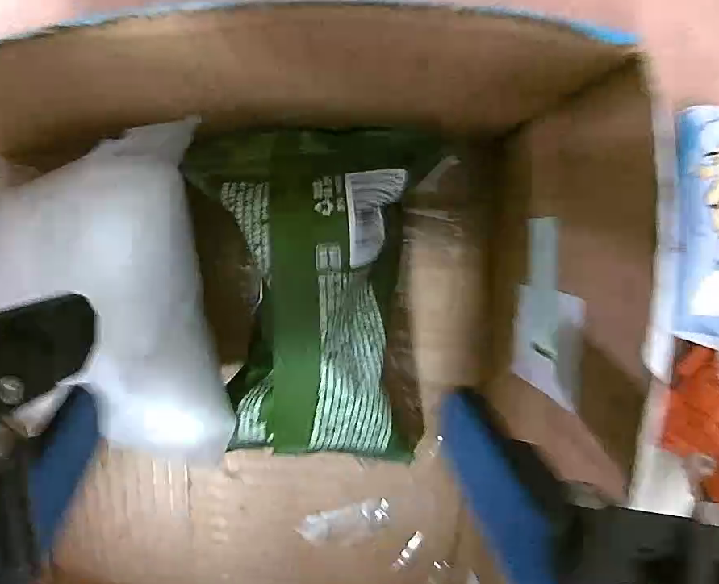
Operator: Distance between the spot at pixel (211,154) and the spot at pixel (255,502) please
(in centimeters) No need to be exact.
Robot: Estimated: 14 cm.
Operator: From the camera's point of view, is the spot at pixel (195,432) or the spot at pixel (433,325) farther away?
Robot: The spot at pixel (433,325), it's more distant.
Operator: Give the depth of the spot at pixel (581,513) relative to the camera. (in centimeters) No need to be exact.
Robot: The spot at pixel (581,513) sits about 7 cm away.
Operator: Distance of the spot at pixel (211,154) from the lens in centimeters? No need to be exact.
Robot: The spot at pixel (211,154) sits about 15 cm away.
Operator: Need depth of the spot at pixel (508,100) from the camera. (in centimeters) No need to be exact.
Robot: The spot at pixel (508,100) sits about 12 cm away.
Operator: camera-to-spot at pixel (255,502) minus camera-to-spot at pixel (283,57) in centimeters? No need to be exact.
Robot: 9 cm farther.
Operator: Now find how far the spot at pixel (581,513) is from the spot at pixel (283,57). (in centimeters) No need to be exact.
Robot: Just about 10 cm.
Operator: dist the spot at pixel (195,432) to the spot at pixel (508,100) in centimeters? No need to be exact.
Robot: Roughly 13 cm in a straight line.
